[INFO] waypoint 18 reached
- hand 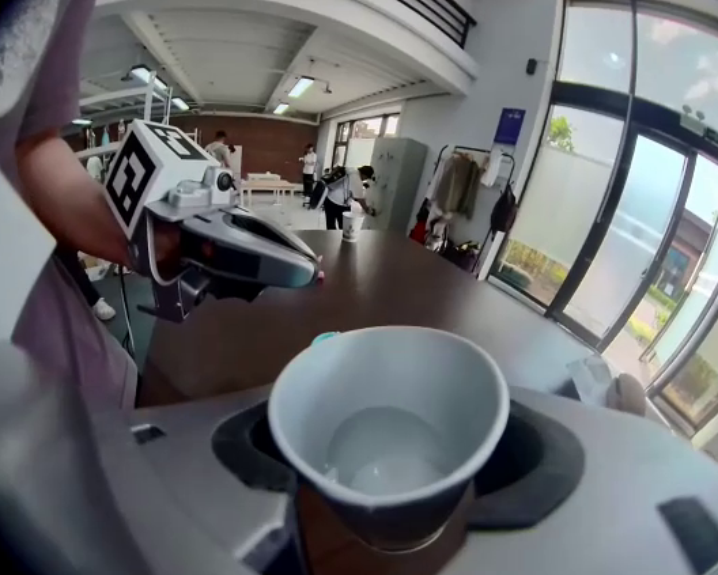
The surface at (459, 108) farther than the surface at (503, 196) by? 38 centimetres
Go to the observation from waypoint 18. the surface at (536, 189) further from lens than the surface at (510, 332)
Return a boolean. true
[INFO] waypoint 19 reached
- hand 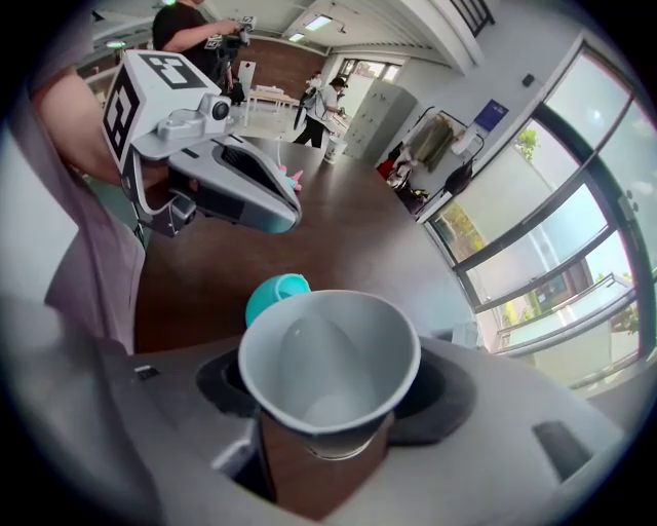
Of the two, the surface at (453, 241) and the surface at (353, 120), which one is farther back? the surface at (353, 120)
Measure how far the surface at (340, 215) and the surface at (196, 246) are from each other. 33 centimetres
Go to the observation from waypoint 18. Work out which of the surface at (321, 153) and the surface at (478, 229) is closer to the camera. the surface at (478, 229)
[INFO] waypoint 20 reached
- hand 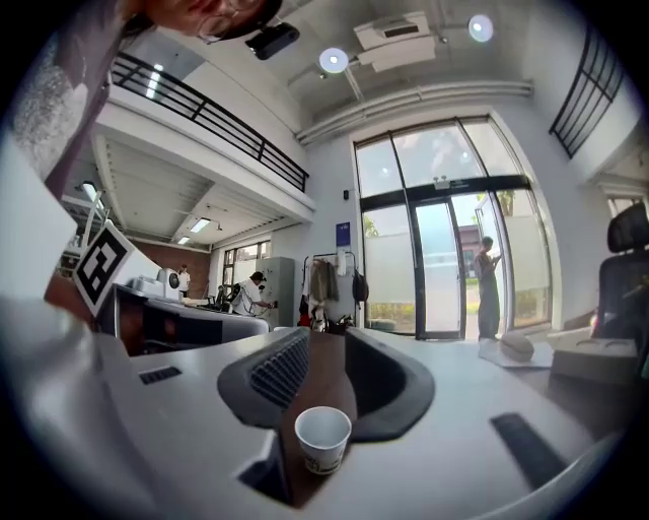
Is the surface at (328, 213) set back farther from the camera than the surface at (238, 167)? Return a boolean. true
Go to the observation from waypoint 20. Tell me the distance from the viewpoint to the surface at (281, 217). 372 centimetres
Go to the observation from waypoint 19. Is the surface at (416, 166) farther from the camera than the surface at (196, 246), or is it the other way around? the surface at (416, 166)
